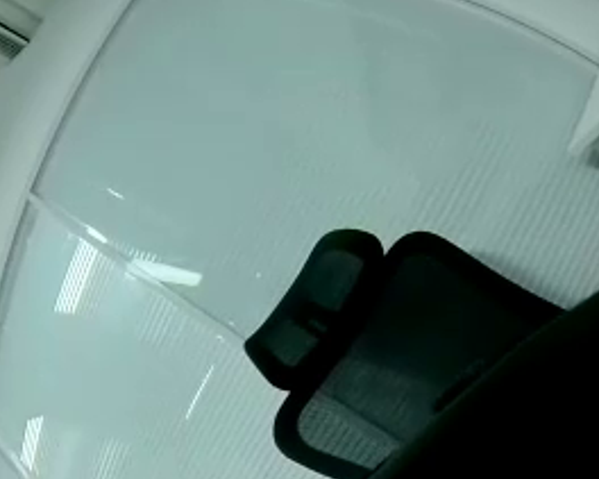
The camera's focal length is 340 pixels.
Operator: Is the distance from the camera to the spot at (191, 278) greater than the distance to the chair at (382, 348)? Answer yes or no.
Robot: Yes
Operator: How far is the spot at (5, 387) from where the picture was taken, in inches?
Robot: The camera is 46.6 inches from the spot at (5, 387).
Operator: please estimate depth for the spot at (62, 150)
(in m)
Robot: It's roughly 1.301 meters from the lens.
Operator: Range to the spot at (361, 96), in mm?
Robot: It's about 991 millimeters away.
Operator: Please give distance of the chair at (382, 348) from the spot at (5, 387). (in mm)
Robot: Roughly 1684 millimeters in a straight line.
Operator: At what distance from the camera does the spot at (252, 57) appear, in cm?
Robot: Looks like 112.0 centimeters.
